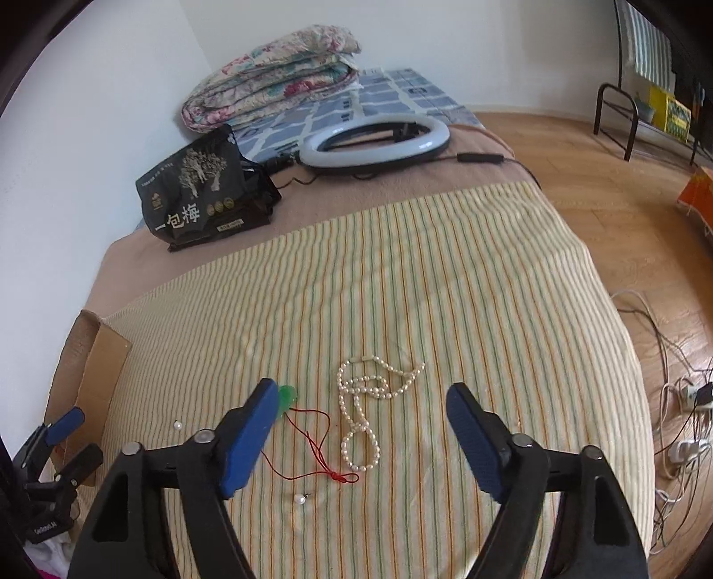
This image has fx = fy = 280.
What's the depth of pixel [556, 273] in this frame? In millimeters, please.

Close to 201 millimeters.

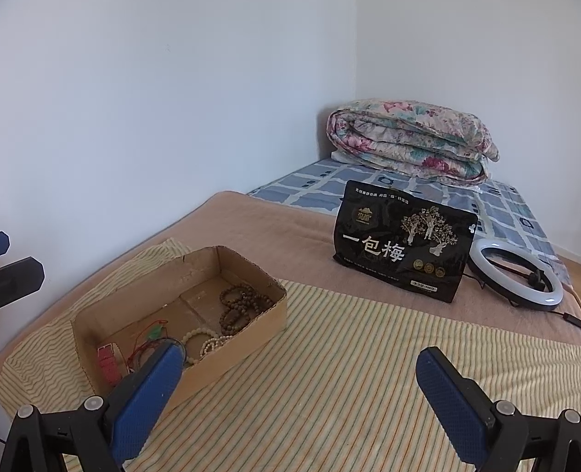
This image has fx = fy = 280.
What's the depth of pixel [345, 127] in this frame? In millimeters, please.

Close to 1167 millimeters.

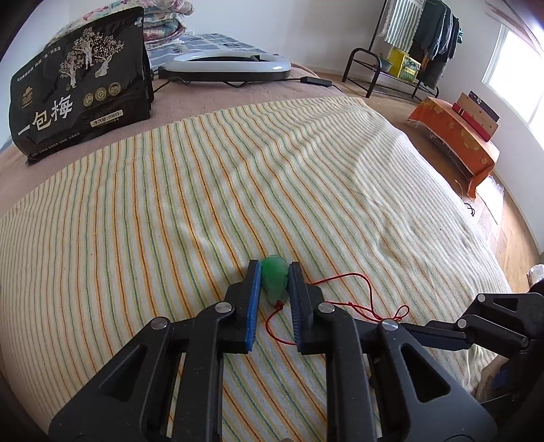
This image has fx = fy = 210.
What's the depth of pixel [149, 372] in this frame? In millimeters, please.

Close to 41 millimeters.

